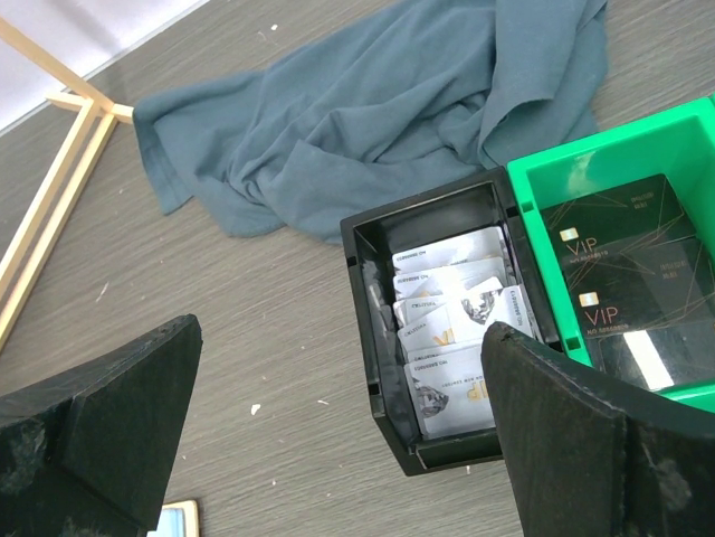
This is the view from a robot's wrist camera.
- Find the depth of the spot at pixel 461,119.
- 38.4 centimeters.
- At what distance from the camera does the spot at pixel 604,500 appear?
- 7.9 centimeters.
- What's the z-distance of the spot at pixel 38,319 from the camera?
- 54.8 centimeters.
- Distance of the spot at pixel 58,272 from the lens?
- 56.0 centimeters.
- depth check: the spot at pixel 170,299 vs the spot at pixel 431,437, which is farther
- The spot at pixel 170,299.
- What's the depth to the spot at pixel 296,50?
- 51.5 centimeters.
